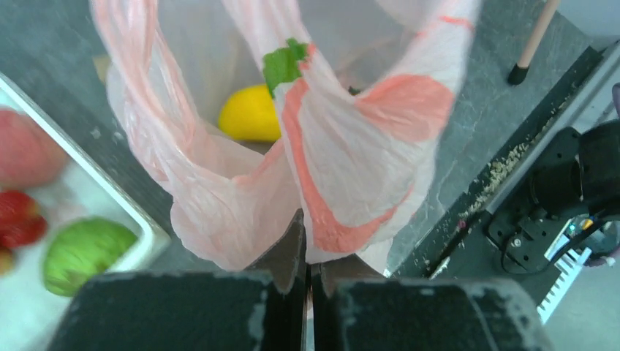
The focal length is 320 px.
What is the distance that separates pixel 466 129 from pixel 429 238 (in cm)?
15.3

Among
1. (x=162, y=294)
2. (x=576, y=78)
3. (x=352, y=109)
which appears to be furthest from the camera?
(x=576, y=78)

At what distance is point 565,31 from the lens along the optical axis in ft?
1.540

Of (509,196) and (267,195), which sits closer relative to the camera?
(267,195)

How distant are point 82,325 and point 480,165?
439 mm

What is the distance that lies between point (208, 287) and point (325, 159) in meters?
0.055

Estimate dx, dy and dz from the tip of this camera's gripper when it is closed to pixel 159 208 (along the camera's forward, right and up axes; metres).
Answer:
(0.196, -0.169, -0.016)

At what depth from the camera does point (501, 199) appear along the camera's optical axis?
38.7 cm

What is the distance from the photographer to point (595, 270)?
0.376 m

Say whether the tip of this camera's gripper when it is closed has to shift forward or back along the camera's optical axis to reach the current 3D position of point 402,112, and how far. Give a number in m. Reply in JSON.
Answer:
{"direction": "back", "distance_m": 0.067}

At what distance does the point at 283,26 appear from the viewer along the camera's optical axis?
79 mm

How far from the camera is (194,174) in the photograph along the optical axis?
14.1 cm

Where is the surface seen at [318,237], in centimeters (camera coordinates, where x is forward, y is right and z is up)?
(8.6, 0.1, -1.6)

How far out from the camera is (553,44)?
46.1 cm

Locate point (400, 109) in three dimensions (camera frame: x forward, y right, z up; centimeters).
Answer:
(8.2, 2.2, 1.7)

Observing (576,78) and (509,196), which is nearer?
(509,196)

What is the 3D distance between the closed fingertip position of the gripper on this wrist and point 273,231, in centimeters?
2.0

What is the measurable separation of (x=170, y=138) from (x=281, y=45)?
3.25 inches

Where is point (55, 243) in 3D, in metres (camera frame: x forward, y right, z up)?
(0.261, -0.217, -0.056)

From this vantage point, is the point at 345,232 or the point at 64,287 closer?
the point at 345,232

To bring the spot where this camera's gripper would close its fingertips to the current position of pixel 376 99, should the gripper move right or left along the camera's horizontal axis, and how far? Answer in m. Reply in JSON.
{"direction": "right", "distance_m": 0.018}

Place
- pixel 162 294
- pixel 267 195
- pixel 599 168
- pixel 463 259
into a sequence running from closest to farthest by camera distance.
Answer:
pixel 162 294
pixel 267 195
pixel 599 168
pixel 463 259

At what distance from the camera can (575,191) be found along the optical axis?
0.322 meters

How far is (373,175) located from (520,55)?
0.441m

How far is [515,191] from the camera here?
0.385 metres

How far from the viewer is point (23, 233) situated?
285 millimetres

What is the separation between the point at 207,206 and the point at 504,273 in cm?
35.9
